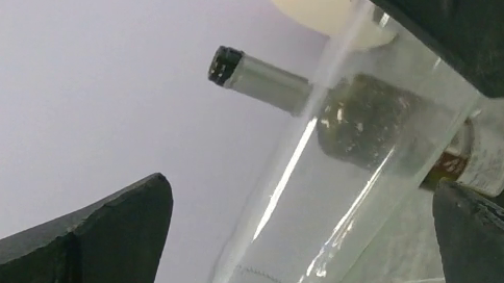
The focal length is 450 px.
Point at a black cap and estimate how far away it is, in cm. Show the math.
Location: (227, 58)
Endpoints: (213, 82), (232, 49)
Span in the image = √((232 − 213)² + (82 − 49)²) = 38 px
Actual span ≈ 2.7 cm
Depth = focal length × actual span / span in the image = 450 × 2.7 / 38 = 32.0 cm
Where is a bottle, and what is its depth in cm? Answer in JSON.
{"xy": [487, 161], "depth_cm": 36.8}
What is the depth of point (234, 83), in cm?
31.8
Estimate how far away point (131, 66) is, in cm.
61.1
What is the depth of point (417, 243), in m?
0.52
